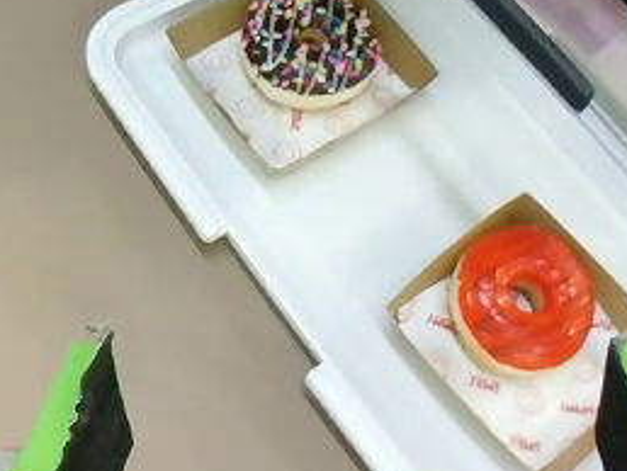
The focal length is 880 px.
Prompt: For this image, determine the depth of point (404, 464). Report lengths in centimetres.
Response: 48.8

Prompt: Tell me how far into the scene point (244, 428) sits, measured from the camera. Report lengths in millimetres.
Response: 507

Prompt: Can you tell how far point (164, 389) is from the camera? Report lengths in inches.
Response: 20.0

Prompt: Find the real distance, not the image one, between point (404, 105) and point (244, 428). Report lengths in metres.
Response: 0.248

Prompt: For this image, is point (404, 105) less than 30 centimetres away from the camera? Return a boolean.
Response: false

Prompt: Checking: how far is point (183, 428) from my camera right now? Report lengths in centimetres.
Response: 50.1

